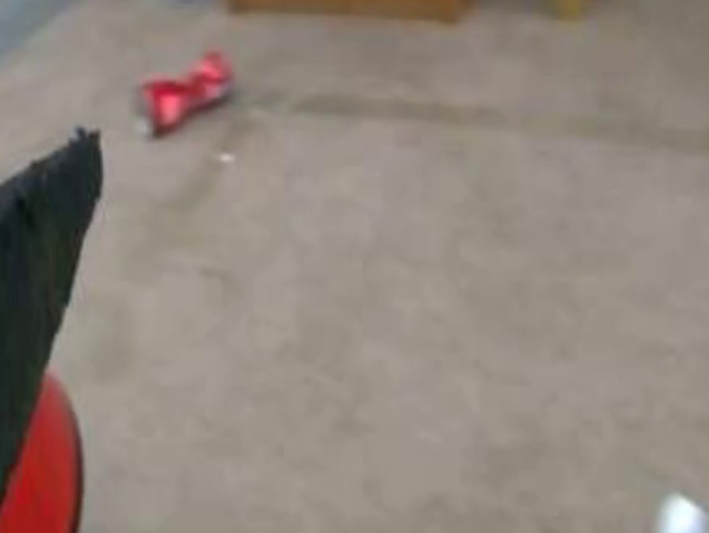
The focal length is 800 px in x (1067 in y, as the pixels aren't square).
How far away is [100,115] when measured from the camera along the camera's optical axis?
1143 mm

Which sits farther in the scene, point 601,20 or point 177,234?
point 601,20

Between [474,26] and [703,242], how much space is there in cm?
49.8

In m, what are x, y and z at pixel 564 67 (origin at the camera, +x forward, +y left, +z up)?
(1.055, -0.282, 0.201)

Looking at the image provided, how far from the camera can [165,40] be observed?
4.268ft

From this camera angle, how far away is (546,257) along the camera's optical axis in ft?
2.596

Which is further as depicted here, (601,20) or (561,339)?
(601,20)

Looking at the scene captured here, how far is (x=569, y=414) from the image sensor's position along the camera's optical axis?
2.146 feet

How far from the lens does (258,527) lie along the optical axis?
623 millimetres

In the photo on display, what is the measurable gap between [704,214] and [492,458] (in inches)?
13.08

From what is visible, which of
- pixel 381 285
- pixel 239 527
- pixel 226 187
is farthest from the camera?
pixel 226 187

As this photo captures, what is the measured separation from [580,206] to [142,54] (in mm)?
751

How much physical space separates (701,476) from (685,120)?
1.416 feet

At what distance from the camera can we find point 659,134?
913 mm

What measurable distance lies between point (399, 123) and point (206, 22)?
1.563 feet

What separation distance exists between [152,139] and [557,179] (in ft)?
1.746

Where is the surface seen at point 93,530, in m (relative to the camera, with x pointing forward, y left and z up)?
(0.643, 0.204, -0.153)

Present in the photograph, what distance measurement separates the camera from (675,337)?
69.6cm

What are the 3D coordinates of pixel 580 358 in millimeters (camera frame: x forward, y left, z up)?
(694, -195, -58)

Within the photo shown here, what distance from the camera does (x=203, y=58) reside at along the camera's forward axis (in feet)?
4.027

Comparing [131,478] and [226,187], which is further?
[226,187]

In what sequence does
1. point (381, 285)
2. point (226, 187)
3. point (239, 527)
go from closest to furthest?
point (239, 527) < point (381, 285) < point (226, 187)

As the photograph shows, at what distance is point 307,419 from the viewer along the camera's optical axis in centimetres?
69.1
